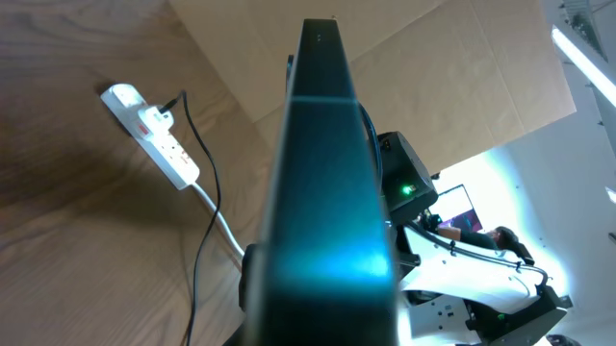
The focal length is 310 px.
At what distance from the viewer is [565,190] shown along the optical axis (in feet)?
10.79

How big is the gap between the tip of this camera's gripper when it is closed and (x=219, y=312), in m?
0.49

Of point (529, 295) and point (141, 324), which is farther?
point (141, 324)

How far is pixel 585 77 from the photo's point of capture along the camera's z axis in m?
2.87

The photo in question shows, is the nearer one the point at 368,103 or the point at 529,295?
the point at 529,295

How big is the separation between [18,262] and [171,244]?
197 millimetres

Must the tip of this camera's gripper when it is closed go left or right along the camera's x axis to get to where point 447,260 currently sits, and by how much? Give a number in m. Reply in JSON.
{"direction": "right", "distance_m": 0.141}

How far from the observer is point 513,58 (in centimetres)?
75.0

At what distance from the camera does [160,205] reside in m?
0.52

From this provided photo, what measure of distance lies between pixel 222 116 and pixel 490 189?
3.45 meters

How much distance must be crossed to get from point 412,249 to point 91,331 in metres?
0.37

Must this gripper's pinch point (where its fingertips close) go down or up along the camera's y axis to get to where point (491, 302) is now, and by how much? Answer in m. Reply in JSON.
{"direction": "down", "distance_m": 0.113}

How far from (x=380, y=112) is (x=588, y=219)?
382.7 cm

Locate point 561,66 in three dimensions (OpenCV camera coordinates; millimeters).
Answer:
(598, -254, 736)

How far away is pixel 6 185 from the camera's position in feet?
1.13

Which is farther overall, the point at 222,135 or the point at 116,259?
the point at 222,135

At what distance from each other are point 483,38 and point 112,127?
2.682 ft

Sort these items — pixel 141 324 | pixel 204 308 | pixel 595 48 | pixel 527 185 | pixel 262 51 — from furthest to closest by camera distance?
pixel 527 185, pixel 595 48, pixel 262 51, pixel 141 324, pixel 204 308

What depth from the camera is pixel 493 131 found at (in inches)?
32.72

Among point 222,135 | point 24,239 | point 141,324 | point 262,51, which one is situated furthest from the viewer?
point 262,51

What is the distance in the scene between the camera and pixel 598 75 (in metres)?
2.75

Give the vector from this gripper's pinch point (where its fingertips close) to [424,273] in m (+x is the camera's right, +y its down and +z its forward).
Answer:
(0.115, 0.066, 0.215)

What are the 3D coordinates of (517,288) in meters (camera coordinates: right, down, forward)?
(0.228, 0.128, 0.341)

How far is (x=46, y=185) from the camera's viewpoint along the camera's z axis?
37.9 centimetres

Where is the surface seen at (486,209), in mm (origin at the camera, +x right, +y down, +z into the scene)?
(1996, 404, 3518)

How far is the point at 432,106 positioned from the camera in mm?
839

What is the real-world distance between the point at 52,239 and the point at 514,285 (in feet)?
1.73
